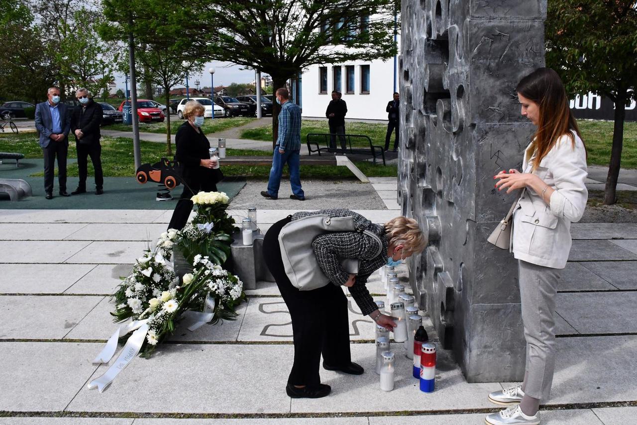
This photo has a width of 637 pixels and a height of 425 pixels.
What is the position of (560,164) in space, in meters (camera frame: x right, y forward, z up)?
(1.28, 3.28, 0.25)

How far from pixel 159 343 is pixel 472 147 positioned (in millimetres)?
2784

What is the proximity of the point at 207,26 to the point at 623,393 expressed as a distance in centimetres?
1115

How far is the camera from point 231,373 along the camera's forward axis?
4.38 meters

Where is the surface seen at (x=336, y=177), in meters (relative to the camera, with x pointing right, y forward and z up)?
(0.39, 13.65, 0.78)

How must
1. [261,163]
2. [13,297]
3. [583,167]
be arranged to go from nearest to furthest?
[583,167] → [13,297] → [261,163]

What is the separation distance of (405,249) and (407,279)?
2.95m

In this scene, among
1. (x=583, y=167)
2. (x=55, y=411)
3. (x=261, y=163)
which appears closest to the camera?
(x=583, y=167)

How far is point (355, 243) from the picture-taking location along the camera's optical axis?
11.5 ft

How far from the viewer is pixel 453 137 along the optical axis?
434 cm

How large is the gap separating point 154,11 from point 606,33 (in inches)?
339

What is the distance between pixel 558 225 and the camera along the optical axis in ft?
11.2

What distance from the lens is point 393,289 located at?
210 inches

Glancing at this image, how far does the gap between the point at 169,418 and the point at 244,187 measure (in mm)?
8643

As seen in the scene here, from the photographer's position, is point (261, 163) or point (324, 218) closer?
point (324, 218)

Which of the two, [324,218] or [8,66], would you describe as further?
[8,66]

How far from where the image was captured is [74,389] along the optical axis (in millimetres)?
4137

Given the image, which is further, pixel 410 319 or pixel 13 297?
pixel 13 297

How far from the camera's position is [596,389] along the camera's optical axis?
4125mm

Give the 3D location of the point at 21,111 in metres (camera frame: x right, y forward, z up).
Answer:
(-19.61, 40.88, 6.67)

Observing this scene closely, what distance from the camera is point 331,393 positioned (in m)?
4.09

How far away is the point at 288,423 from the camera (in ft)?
12.2

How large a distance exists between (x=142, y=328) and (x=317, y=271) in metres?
1.86
